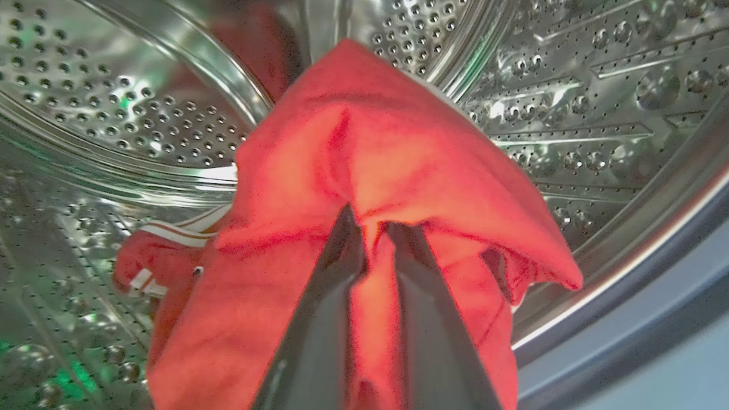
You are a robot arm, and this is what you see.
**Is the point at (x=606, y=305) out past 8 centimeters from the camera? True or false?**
true

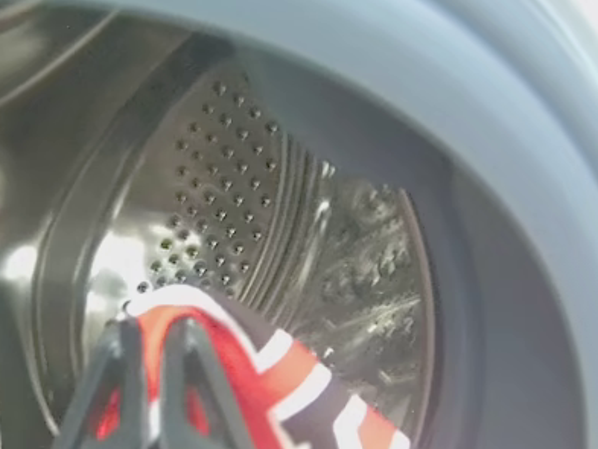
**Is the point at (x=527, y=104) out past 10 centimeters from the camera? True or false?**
true

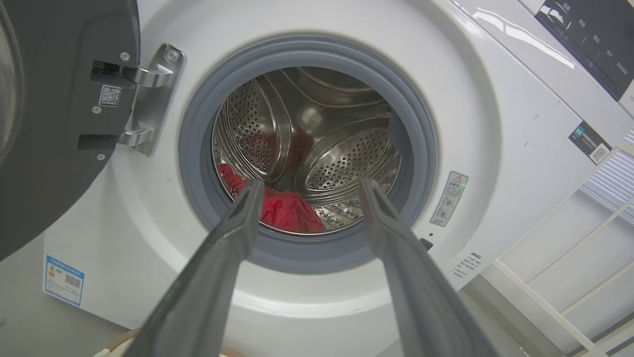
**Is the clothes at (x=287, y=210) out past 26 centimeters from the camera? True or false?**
true

